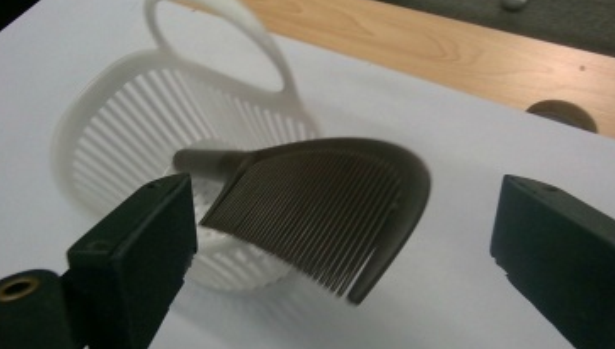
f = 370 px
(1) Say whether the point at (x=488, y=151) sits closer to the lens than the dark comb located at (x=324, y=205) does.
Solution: No.
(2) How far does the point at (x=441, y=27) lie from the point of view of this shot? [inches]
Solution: Looks like 13.4 inches.
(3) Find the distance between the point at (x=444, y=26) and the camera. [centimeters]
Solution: About 34.1 centimeters from the camera.
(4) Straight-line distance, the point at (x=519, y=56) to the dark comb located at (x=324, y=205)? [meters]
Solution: The distance is about 0.283 meters.
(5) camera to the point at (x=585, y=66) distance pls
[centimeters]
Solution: Somewhere near 29.5 centimeters.
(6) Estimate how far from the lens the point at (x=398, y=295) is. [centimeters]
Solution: I'd estimate 21.1 centimeters.
